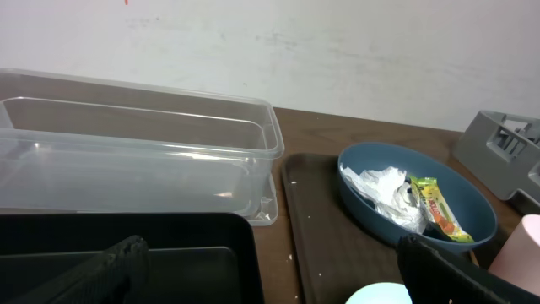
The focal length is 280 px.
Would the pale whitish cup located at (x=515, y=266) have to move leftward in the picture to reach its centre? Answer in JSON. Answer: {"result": "yes"}
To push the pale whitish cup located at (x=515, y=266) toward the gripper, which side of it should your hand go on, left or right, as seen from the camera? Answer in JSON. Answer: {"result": "right"}
